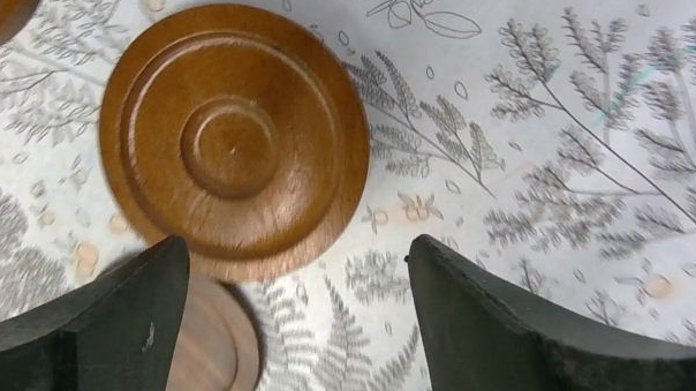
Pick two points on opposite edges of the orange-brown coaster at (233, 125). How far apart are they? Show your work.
Physical size ≈ 10.7 cm
Edges: (119, 64), (351, 216)
Size in the image = √((351 - 119)² + (216 - 64)²) = 277 px
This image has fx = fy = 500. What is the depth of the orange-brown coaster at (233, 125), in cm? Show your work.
Distance = focal length × physical size / size in the image = 500 × 10.7 / 277 = 19.3 cm
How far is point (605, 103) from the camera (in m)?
0.18
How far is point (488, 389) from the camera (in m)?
0.09
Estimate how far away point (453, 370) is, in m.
0.11
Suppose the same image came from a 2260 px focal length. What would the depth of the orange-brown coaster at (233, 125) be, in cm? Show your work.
Distance = focal length × physical size / size in the image = 2260 × 10.7 / 277 = 87.3 cm
